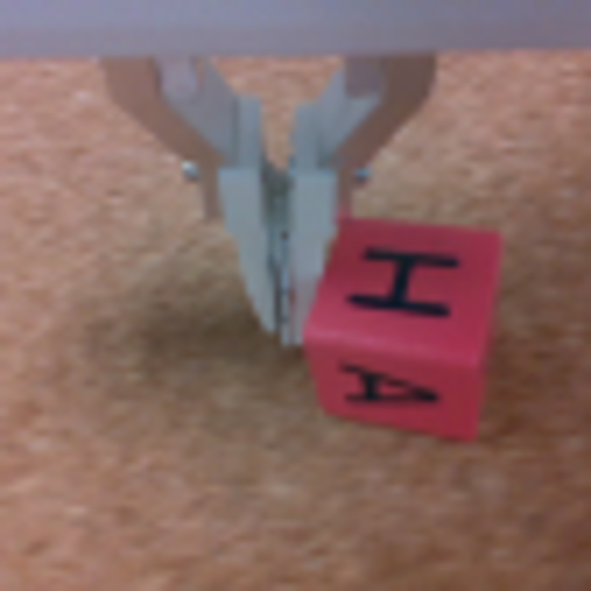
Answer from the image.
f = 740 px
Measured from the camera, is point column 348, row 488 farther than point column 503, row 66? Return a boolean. False
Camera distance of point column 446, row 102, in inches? Roughly 9.4 inches from the viewpoint.
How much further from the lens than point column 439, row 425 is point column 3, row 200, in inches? Point column 3, row 200 sits 3.3 inches further back.
